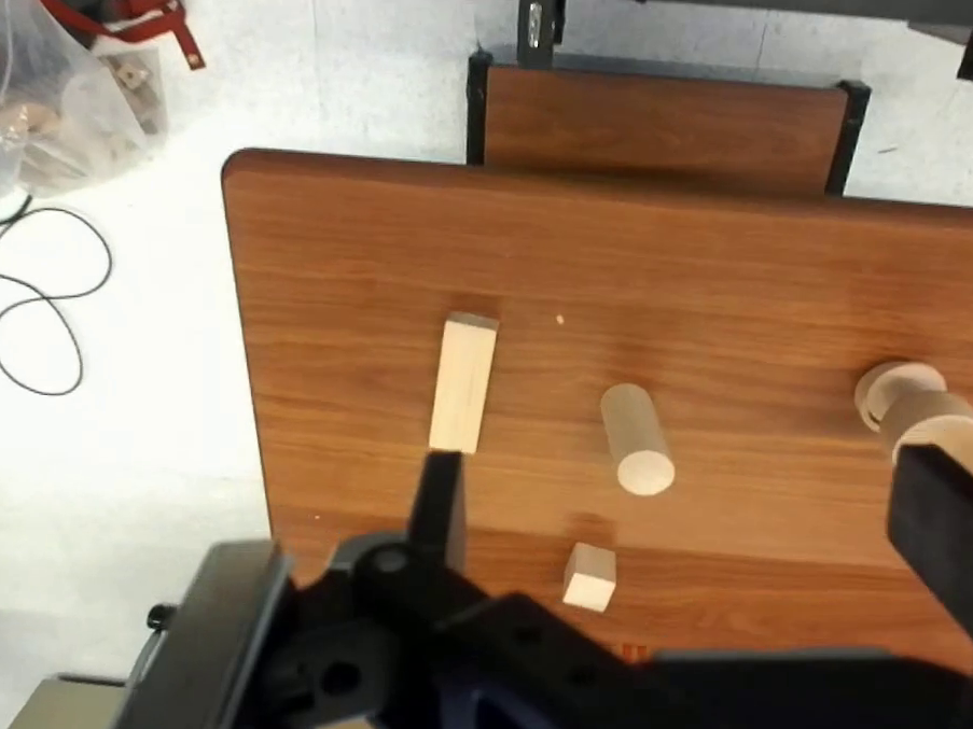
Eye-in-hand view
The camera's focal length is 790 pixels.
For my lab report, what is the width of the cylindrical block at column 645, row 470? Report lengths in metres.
0.030 meters
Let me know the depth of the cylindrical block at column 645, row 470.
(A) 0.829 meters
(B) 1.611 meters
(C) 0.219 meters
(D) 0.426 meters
(D) 0.426 meters
